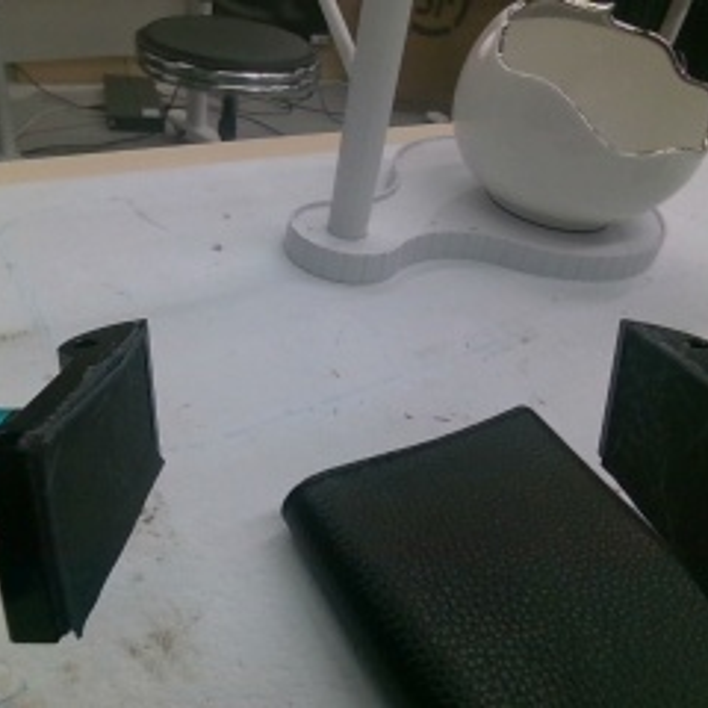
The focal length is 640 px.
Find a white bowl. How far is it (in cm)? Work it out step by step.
Location: (609, 154)
Endpoints: (469, 54), (683, 184)
Span in pixels = √((683 - 469)² + (184 - 54)²) = 250 px
Real span ≈ 12.7 cm
Depth = focal length · real span / span in pixels = 640 · 12.7 / 250 = 32.5 cm
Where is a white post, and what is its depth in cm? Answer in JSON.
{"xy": [370, 66], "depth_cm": 26.7}
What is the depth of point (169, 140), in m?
2.001
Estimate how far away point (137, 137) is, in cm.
198.1
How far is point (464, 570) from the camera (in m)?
0.164
